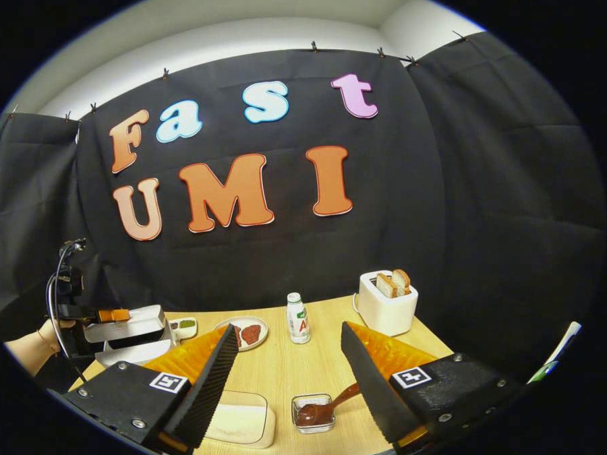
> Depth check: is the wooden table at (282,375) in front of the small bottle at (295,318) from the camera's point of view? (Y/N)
Y
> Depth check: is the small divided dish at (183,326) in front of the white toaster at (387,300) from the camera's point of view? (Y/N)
N
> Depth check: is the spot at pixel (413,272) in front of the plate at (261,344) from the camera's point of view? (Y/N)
N
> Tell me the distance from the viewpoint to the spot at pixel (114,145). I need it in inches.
Maybe 26.8 inches.
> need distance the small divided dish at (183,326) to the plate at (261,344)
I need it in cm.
Close to 34.0 centimetres.
